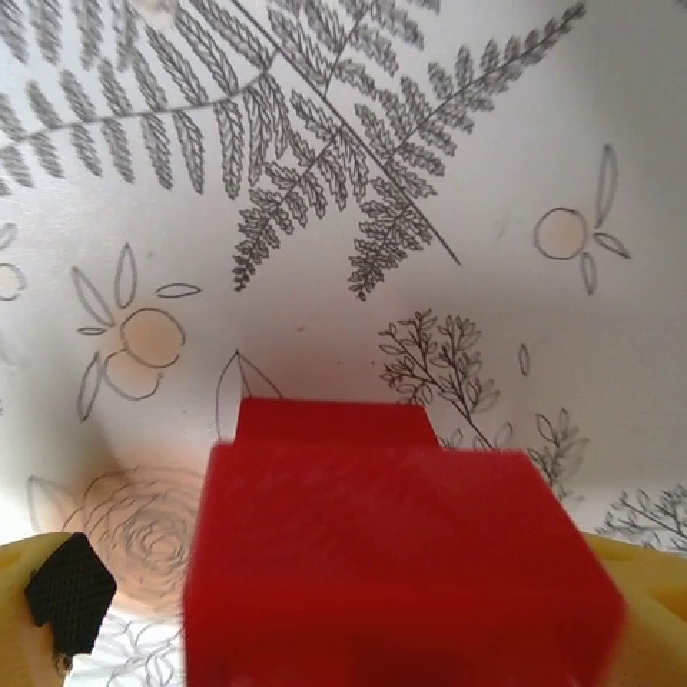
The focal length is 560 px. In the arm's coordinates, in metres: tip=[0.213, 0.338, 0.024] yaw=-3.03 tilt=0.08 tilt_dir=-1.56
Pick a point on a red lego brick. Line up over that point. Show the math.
Red lego brick: pixel (392, 560)
Going straight down, the gripper lands at: (301, 507)
Offset right in the image ≈ 0.008 m
Offset up in the image ≈ 0.027 m (measured in the arm's xy plane; from this camera angle, the point appears below the landing spot)
Image right, in the arm's axes = (cos(yaw), sin(yaw)) = (cos(-3.03), sin(-3.03)) = (-0.994, -0.111)
Image up, in the arm's axes = (-sin(yaw), cos(yaw)) = (0.111, -0.994)
Move = offset right × image right + offset up × image up = 0.008 × (-0.994, -0.111) + 0.027 × (0.111, -0.994) = (-0.005, -0.028) m
Target = tip + move = (0.213, 0.338) + (-0.005, -0.028) = (0.208, 0.310) m
Length of the move = √((-0.005)² + (-0.028)²) = 0.028 m
Lined up to begin with (within 0.02 m)? 0.028 ≥ 0.02, so no
